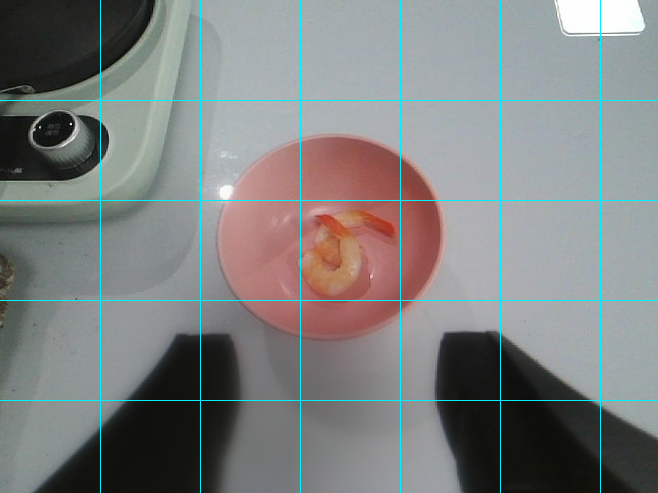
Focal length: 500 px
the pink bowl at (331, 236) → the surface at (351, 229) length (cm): 1.5
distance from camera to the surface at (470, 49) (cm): 43.5
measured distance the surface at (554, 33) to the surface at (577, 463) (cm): 44.8
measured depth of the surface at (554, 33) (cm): 43.7
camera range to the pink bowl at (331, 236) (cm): 34.1
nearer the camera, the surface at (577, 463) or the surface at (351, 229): surface at (577, 463)
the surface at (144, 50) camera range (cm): 37.2
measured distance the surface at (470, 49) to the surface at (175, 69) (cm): 24.5
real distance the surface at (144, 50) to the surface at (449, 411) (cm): 35.5
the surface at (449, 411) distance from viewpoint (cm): 10.2
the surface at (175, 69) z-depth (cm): 39.0
